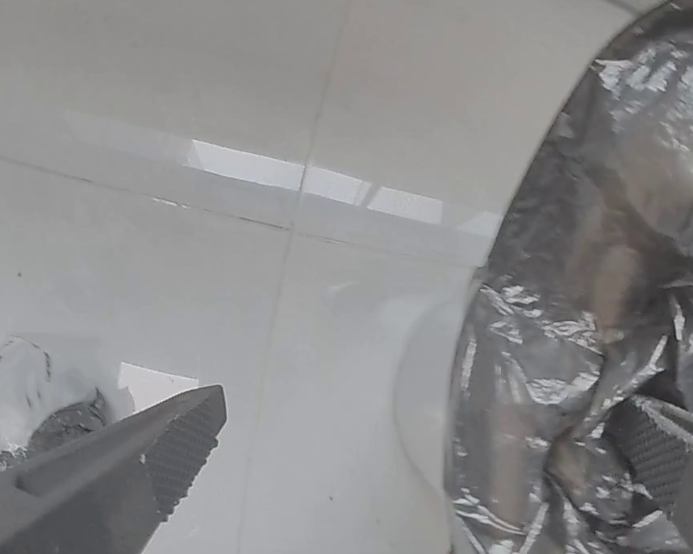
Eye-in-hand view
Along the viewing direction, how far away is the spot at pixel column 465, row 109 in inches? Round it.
15 inches
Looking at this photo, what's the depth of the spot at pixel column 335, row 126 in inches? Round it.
14 inches
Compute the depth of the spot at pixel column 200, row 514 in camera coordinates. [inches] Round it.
12 inches
